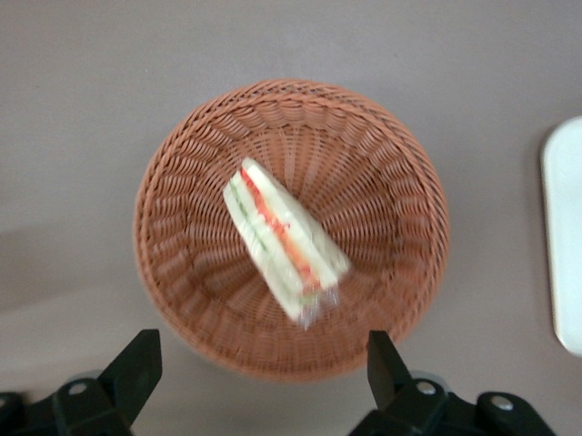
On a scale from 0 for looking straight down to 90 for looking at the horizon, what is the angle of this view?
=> 13 deg.
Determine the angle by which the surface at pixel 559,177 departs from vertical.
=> 85 deg.
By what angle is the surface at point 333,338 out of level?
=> 53 deg.
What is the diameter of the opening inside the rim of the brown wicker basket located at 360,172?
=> 27.2 centimetres.
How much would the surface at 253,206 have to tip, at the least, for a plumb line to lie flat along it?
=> 44 deg.
